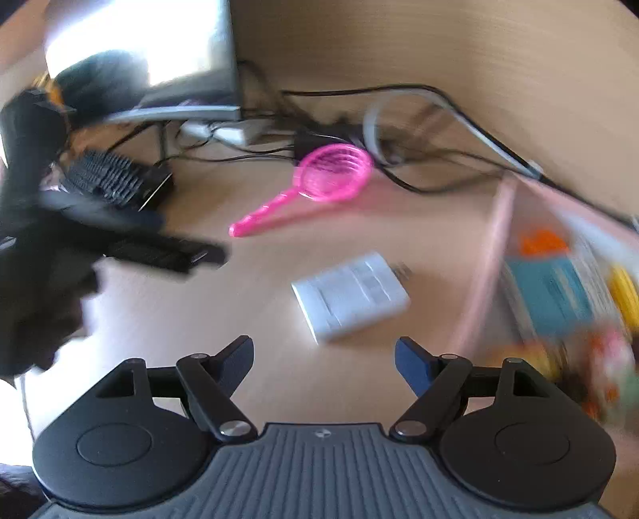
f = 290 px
What's the distance from my viewpoint to pixel column 147, row 193?
Answer: Depth: 341 mm.
For this image, determine the depth of pixel column 552, row 158.
Answer: I'd say 240 mm.
What depth would a depth sensor at the camera report for pixel column 340, row 116?
Answer: 372 mm, roughly.
Less than 400 mm from the camera: is that where pixel column 467, row 299 is? True or false?
Answer: true
distance camera pixel column 292, row 34
Answer: Maybe 304 mm.
how far apart pixel column 78, row 365 and pixel column 340, row 116
Answer: Around 443 mm, point to point.
What distance is pixel column 78, row 365 from the camera at?
Answer: Its depth is about 226 mm.
